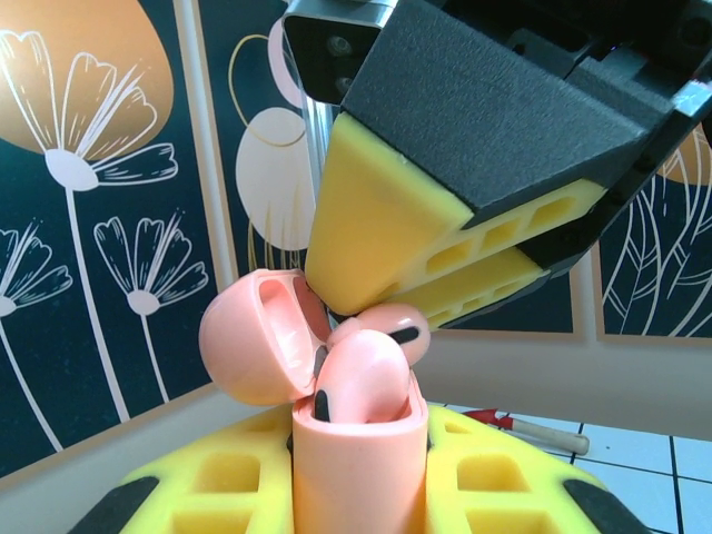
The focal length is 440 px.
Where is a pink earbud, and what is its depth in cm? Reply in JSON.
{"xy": [364, 377], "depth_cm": 6.8}
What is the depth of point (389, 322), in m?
0.09
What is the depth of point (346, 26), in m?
0.14
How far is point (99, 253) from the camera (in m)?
0.51
